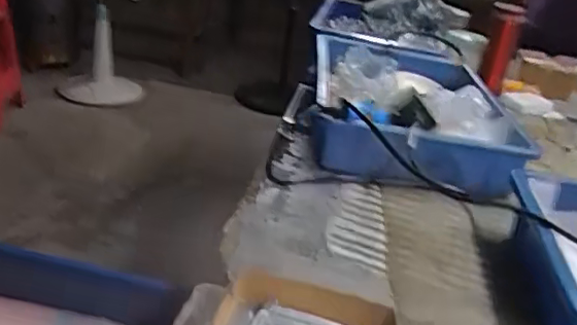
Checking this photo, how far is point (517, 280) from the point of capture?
575 mm

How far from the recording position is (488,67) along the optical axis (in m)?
1.15

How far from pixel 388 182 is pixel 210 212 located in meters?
0.85

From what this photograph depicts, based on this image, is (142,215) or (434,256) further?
(142,215)

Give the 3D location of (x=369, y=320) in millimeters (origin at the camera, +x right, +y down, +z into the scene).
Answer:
(60, 117, 447)

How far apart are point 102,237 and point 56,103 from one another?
89.3 cm

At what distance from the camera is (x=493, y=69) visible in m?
1.15

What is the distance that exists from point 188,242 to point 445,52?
2.712ft

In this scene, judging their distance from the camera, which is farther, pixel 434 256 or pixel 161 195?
pixel 161 195

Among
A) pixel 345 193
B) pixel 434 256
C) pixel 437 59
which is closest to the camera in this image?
pixel 434 256

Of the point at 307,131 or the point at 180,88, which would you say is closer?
the point at 307,131

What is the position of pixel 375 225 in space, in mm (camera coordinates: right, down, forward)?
(97, 71, 673)

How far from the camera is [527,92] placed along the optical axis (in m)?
1.20

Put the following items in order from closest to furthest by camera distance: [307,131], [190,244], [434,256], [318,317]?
[318,317]
[434,256]
[307,131]
[190,244]

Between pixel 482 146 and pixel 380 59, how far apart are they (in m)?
0.31

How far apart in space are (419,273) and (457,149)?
21.5 cm

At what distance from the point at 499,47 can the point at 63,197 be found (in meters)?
1.18

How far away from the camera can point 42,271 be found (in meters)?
0.67

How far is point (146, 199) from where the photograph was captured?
161.0 cm

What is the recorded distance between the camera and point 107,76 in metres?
2.42

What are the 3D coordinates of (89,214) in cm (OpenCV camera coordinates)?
(-54.1, 14.1, 163.8)

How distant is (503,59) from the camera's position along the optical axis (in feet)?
3.81

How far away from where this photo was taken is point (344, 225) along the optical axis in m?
0.67
